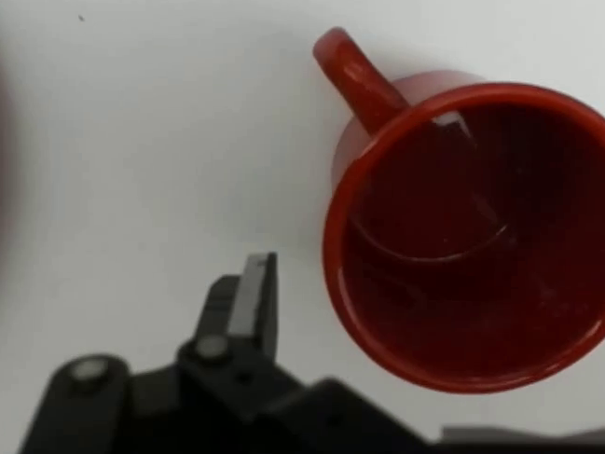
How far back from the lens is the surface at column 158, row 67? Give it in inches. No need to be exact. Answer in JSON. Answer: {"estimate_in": 10}
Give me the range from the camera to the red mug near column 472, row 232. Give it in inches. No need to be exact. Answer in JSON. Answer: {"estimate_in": 11}
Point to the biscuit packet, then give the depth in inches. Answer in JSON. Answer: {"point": null, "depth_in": null}
